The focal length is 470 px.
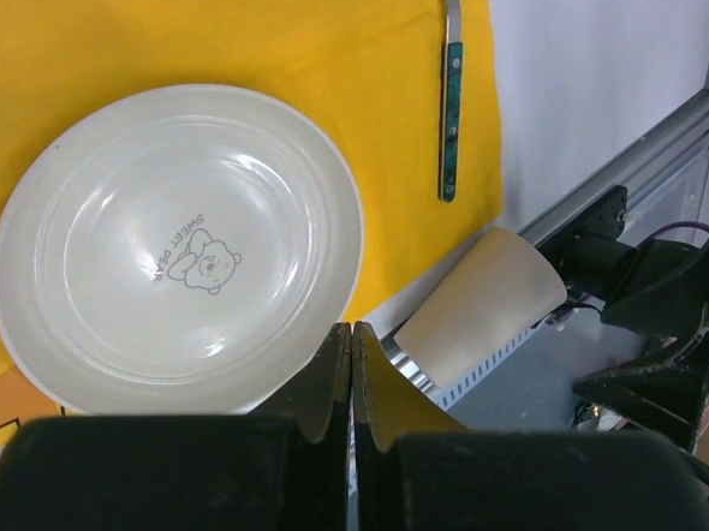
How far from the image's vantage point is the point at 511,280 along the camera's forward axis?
367 mm

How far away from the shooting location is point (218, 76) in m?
0.238

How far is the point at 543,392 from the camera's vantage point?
0.650 meters

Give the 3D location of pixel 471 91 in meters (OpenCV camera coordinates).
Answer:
(0.085, -0.126, 0.342)

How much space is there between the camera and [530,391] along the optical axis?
620 millimetres

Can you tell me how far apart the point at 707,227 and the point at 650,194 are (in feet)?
0.503

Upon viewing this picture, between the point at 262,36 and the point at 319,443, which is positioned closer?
the point at 319,443

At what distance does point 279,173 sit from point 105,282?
0.111m

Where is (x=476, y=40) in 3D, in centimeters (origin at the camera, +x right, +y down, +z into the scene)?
(8.4, -15.5, 32.4)

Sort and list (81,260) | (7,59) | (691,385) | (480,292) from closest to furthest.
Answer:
1. (7,59)
2. (81,260)
3. (691,385)
4. (480,292)

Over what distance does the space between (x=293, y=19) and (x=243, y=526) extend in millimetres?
264

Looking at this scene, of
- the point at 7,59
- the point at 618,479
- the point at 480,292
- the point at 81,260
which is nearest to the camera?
the point at 618,479

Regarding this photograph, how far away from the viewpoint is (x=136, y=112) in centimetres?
20.7

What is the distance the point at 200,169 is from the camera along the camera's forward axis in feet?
0.811

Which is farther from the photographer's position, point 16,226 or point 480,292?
point 480,292

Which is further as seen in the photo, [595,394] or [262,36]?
[595,394]

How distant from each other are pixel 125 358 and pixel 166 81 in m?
0.152

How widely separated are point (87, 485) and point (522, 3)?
1.286ft

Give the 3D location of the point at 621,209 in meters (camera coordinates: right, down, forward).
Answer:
(0.303, -0.063, 0.532)

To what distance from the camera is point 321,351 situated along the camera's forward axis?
0.375ft

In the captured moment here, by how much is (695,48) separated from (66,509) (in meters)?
0.664

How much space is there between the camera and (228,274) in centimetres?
28.4

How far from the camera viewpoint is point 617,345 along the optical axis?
73.7cm
